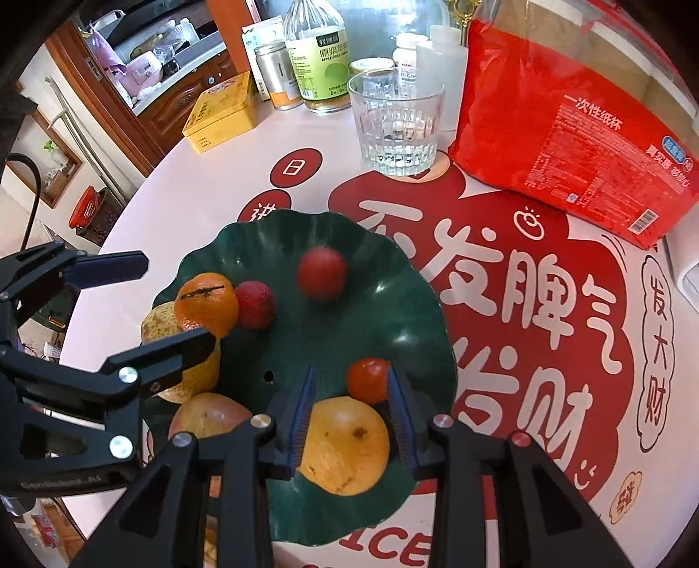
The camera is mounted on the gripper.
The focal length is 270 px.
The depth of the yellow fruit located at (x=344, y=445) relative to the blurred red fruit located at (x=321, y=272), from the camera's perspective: closer.
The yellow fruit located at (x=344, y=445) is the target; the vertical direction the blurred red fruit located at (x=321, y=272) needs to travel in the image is down.
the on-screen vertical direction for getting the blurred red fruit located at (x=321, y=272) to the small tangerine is down
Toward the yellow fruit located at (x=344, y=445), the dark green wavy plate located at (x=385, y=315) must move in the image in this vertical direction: down.
